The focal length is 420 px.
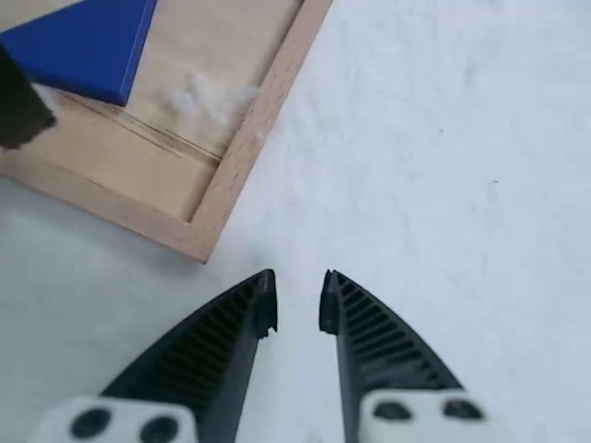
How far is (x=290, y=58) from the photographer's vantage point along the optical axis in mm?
146

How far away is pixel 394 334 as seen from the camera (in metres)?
0.099

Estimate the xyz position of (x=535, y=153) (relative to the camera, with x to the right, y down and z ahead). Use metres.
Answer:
(0.099, -0.029, 0.181)

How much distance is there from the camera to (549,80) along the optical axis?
7.35 inches

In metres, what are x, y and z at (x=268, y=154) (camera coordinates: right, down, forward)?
(-0.014, -0.024, 0.150)

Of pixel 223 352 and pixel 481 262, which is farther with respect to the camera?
pixel 481 262

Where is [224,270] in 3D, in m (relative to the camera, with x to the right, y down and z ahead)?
(-0.028, 0.017, 0.144)

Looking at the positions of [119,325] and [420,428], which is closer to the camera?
[420,428]

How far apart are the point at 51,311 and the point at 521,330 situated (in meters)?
0.171

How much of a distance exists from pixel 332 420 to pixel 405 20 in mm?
158

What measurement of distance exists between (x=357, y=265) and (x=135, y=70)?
0.332 ft

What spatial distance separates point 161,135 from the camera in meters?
0.135

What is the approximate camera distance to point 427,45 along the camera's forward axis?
0.173 m

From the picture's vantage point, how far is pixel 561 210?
18.1 centimetres

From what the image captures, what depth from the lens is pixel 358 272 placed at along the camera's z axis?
155 mm

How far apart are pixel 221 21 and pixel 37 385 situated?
131 mm

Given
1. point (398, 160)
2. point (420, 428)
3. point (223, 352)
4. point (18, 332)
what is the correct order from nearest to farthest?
1. point (420, 428)
2. point (223, 352)
3. point (18, 332)
4. point (398, 160)

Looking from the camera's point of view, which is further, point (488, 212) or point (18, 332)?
point (488, 212)

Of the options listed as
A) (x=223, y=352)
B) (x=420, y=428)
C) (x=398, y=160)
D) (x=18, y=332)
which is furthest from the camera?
(x=398, y=160)

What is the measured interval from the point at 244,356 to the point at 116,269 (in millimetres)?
58

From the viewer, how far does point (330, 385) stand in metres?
0.148

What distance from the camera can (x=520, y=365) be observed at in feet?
0.550

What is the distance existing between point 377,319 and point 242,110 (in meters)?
0.083
